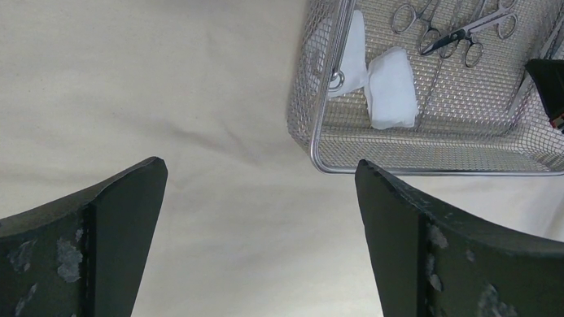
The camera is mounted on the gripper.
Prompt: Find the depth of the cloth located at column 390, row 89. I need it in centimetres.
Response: 33.7 cm.

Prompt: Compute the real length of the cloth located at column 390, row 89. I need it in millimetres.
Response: It measures roughly 76 mm.

